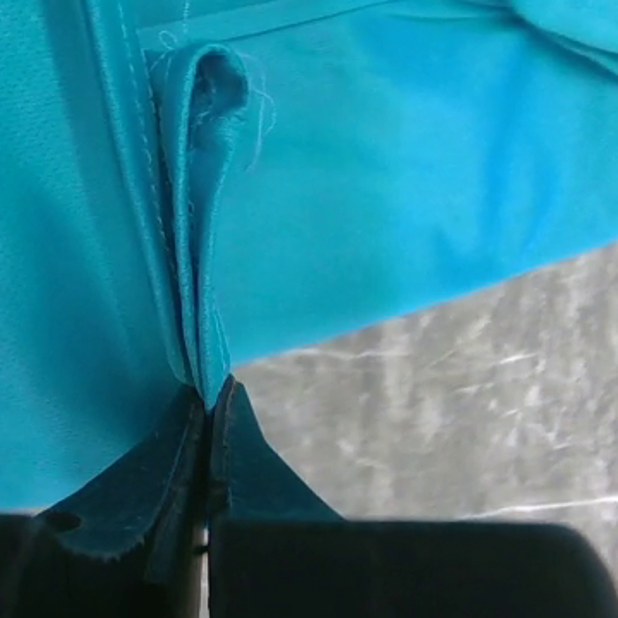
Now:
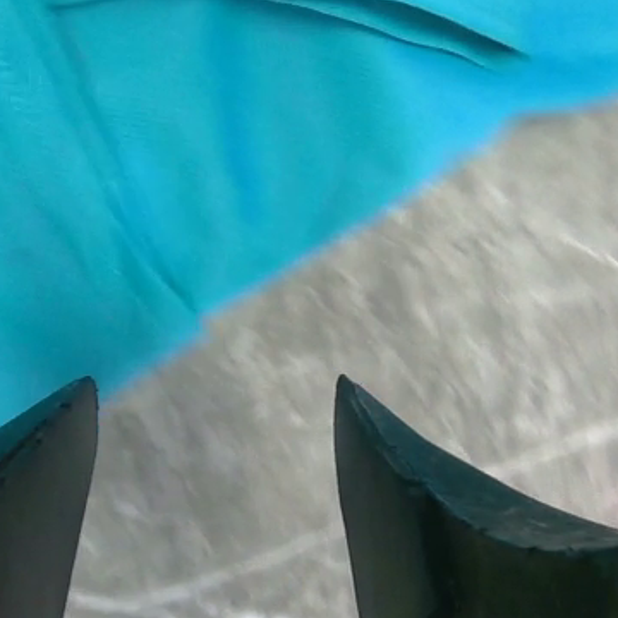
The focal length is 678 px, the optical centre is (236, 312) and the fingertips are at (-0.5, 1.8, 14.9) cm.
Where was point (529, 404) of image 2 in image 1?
out of view
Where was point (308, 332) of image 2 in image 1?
[526, 329]
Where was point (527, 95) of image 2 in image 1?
out of view
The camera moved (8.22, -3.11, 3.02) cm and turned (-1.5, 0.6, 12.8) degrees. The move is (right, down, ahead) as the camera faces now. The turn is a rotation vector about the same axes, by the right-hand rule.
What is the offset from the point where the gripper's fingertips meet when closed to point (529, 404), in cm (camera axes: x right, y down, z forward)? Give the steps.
In image 1: out of view, so can't triangulate
Depth by eye ≈ 28.5 cm
Right of the camera = (x − centre x) × depth ÷ focal length = (529 − 236) × 28.5 ÷ 678 = 12.3 cm
Down from the camera = (y − centre y) × depth ÷ focal length = (404 − 312) × 28.5 ÷ 678 = 3.9 cm
From the fingertips = (right, down, depth) − fingertips = (12.3, 3.9, 28.5) − (-0.5, 1.8, 14.9) = (12.8, 2.1, 13.6) cm
Between the fingers? no
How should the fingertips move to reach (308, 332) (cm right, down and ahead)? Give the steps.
In image 1: (526, 329)
Lens distortion: small
Without the rotation = (526, 329) rotated by (1.5, -0.6, -12.8) degrees = (513, 248)
Parallax in x = 513 − 308 = 205 px
Pixels from centre = 513 − 236 = 277 px
Depth = (focal length × move right − pixels from centre × move ahead) ÷ parallax = (678 × 8.22 − 277 × 3.02) ÷ 205 = (5573.16 − 836.54) ÷ 205 = 4736.62 ÷ 205 = 23.1 cm
Right of the camera = (x − centre x) × depth ÷ focal length = (308 − 236) × 23.1 ÷ 678 = 2.5 cm
Down from the camera = (y − centre y) × depth ÷ focal length = (332 − 312) × 23.1 ÷ 678 = 0.7 cm
From the fingertips = (right, down, depth) − fingertips = (2.5, 0.7, 23.1) − (-0.5, 1.8, 14.9) = (3.0, -1.1, 8.2) cm
Between the fingers? no
